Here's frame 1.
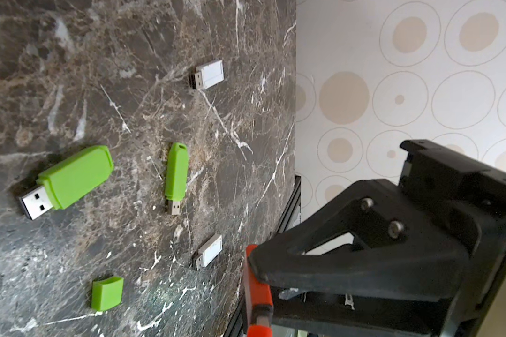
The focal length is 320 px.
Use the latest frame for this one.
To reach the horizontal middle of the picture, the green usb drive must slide right.
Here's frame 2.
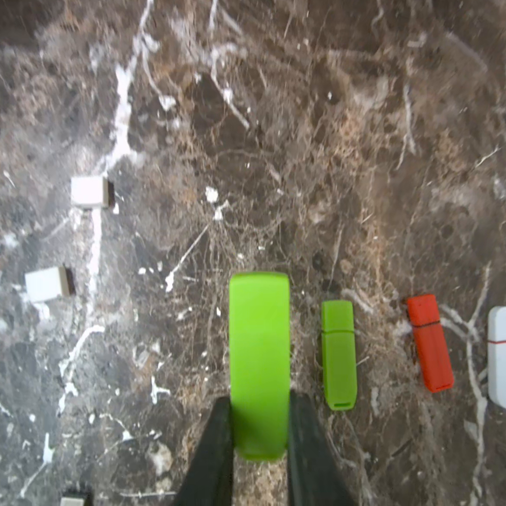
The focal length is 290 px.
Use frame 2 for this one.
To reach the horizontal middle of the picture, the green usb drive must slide left.
